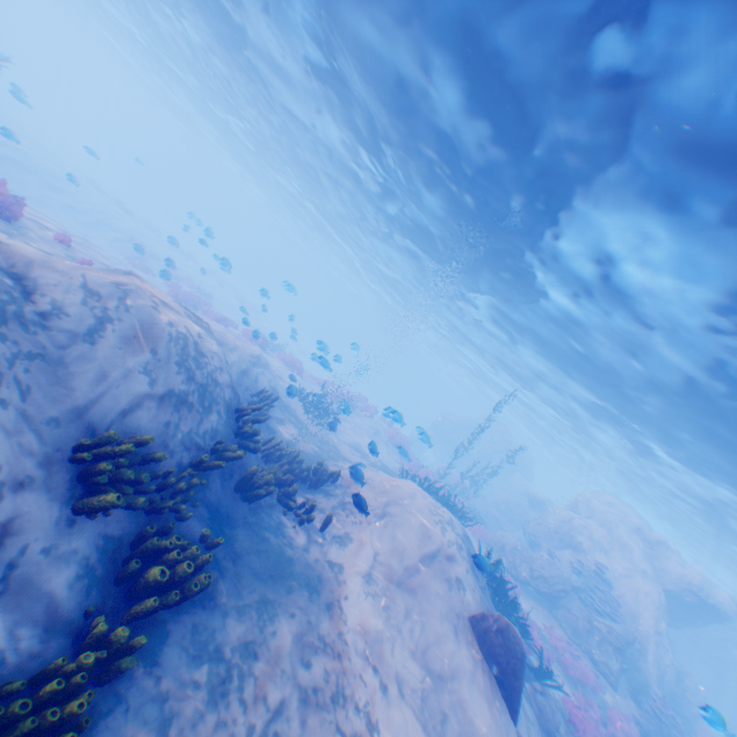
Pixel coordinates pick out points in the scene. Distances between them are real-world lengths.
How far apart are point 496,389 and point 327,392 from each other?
26279 millimetres

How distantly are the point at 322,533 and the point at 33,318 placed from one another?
6.92 m

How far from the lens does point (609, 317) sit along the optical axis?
14.6 meters

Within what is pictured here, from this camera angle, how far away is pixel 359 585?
315 inches

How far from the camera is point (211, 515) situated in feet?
21.9

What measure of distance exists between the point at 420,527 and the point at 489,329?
779 inches

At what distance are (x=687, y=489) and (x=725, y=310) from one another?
20.0 m

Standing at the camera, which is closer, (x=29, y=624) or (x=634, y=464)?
(x=29, y=624)

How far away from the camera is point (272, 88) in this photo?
2044cm

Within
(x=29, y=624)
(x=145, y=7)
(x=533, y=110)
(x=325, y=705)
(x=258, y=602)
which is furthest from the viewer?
(x=145, y=7)

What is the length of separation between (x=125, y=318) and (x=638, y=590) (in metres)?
25.3

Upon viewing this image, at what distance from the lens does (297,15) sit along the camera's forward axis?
531 inches

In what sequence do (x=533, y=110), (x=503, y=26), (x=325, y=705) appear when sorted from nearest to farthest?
(x=325, y=705)
(x=503, y=26)
(x=533, y=110)

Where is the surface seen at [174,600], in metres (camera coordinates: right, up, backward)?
(-2.63, -3.15, -5.04)

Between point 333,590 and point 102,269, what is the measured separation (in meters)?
8.03

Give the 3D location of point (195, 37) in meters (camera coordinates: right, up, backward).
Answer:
(-10.52, 20.12, -22.59)

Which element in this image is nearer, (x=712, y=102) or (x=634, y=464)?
(x=712, y=102)

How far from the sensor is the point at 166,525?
5.54 meters

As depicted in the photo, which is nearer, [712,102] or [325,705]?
[325,705]

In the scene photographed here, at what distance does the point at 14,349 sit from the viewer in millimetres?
4378

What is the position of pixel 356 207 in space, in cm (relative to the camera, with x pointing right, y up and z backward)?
(-83, 1152, -2652)

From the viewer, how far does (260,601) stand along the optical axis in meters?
6.22

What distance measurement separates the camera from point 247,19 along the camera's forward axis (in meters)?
16.3
